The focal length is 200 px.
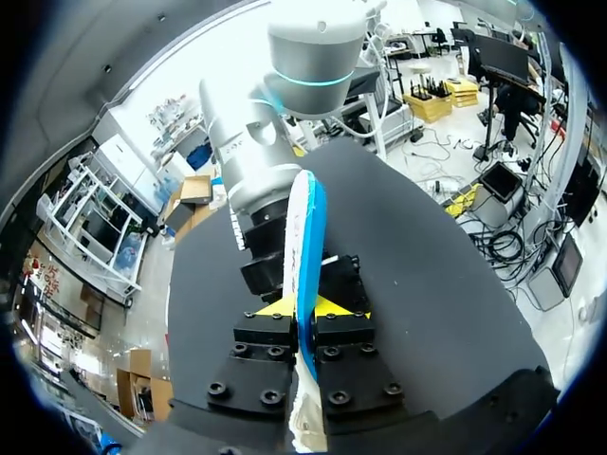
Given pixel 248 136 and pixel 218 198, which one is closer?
pixel 248 136

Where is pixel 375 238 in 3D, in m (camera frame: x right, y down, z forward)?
(0.118, 0.027, 0.326)

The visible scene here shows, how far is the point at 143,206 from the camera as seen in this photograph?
2.79 metres

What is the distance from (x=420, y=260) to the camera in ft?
0.88

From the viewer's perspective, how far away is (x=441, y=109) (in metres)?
1.49

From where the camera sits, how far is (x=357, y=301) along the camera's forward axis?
0.21 m

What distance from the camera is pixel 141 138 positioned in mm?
3005

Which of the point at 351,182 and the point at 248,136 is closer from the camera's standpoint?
the point at 248,136

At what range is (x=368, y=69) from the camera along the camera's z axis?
3.322ft

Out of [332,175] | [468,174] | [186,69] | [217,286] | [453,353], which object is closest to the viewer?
[453,353]

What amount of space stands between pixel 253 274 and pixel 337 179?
0.35 meters

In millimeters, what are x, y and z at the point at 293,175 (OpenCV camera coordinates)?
(-12, -49, 207)

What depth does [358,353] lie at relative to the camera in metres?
0.07

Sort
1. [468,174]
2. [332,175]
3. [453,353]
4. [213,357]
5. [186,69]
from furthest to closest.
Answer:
1. [186,69]
2. [468,174]
3. [332,175]
4. [213,357]
5. [453,353]

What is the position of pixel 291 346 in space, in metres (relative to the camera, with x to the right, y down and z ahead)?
(-0.006, 0.055, 0.076)

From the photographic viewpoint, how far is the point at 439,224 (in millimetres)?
285

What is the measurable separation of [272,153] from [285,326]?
6.72 inches

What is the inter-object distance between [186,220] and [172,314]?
90.7 centimetres

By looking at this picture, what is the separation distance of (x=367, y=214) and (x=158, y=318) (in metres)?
2.30

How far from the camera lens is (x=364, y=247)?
12.74 inches

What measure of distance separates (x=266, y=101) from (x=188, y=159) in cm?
409.1

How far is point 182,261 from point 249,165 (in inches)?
19.88

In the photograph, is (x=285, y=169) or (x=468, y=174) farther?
(x=468, y=174)
